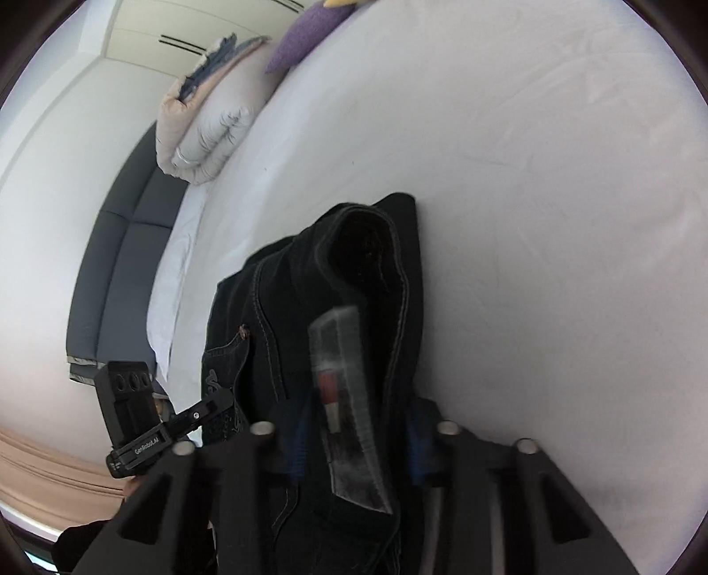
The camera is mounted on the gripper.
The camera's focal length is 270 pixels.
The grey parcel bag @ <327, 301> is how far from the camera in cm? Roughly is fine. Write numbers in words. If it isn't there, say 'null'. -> null
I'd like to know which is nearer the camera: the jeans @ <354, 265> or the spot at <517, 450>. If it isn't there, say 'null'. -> The spot at <517, 450>
